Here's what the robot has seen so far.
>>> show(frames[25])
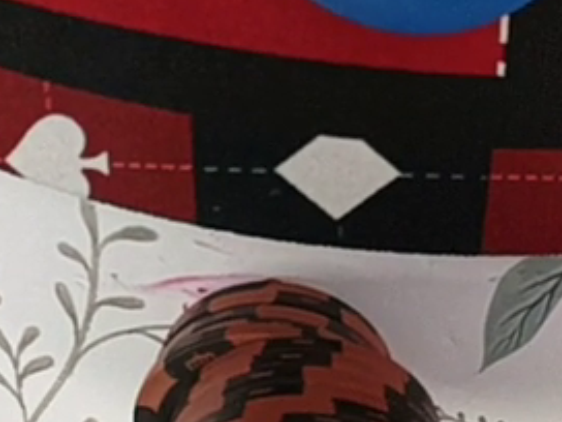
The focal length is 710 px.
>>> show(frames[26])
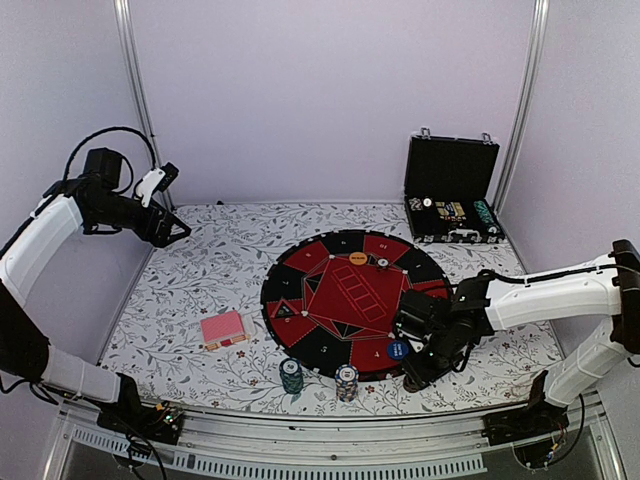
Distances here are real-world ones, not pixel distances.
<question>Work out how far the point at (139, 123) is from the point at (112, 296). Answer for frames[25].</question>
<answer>32 mm</answer>
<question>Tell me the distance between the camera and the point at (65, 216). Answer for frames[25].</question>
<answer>107 mm</answer>
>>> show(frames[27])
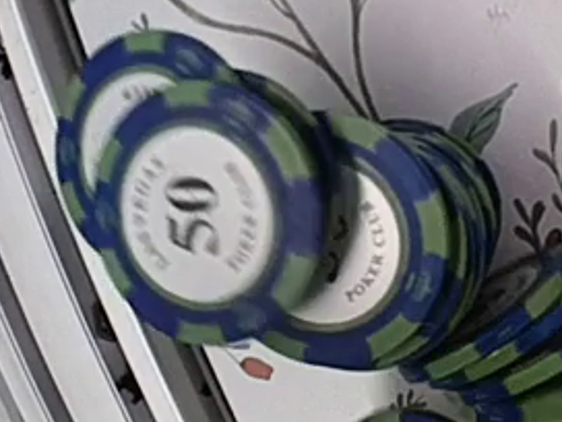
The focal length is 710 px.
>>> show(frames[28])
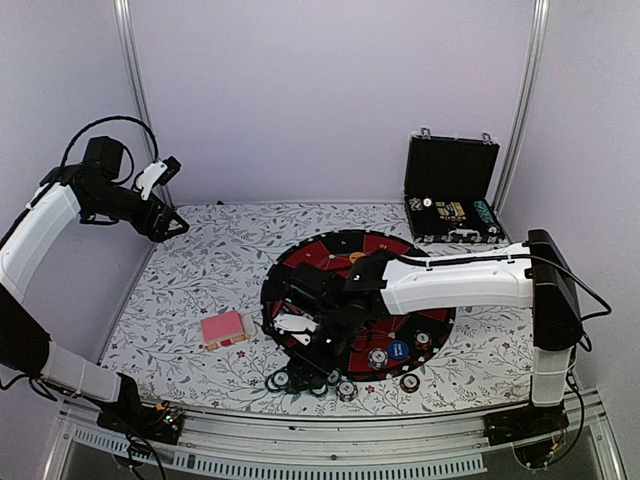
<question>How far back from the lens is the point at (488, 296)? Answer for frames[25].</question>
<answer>107 mm</answer>
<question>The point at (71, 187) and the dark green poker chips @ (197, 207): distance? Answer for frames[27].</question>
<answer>28 mm</answer>
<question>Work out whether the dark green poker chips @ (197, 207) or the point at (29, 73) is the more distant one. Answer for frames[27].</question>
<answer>the point at (29, 73)</answer>
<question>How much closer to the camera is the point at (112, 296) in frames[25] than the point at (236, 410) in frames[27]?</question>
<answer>69 mm</answer>
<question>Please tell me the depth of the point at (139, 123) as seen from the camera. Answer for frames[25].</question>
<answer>97 mm</answer>
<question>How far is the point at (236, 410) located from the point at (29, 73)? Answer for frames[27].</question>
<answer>106 mm</answer>
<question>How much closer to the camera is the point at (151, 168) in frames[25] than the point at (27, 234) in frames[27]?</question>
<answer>93 mm</answer>
